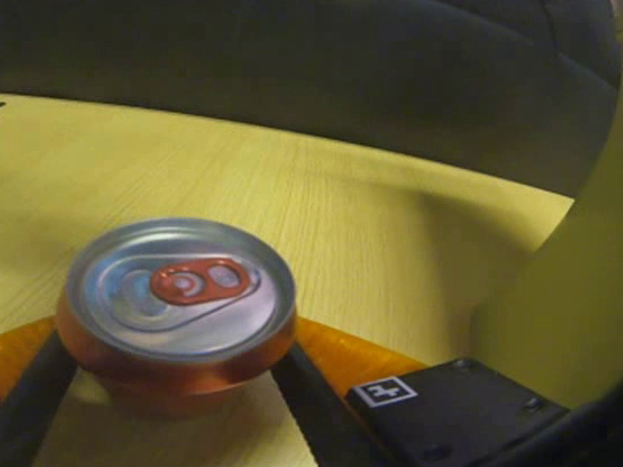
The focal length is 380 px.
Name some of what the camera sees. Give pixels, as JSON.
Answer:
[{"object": "orange aluminium pop can", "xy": [177, 321]}, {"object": "pale yellow-green plastic garbage bin", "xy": [614, 248]}]

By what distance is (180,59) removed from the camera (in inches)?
14.93

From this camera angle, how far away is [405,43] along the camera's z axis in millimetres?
353

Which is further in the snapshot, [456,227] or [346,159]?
[346,159]

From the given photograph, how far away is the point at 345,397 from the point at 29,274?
172 millimetres

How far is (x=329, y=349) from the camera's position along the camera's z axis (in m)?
0.122

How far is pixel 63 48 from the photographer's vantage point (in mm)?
334

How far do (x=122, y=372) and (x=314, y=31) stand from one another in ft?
1.310

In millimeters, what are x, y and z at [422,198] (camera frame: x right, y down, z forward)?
(115, -35, 354)

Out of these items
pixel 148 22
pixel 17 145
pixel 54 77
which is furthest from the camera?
pixel 54 77

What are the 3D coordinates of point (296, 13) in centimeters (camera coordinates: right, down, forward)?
(0.7, -26.3, 32.6)

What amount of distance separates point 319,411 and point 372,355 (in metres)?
0.032

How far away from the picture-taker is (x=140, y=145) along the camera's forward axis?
315mm

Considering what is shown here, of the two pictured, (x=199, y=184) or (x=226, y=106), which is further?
(x=226, y=106)

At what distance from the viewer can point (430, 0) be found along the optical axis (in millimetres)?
303

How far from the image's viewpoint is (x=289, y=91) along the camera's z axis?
0.420 m

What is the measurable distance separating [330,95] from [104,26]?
0.305 meters

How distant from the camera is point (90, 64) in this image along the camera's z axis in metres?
0.368
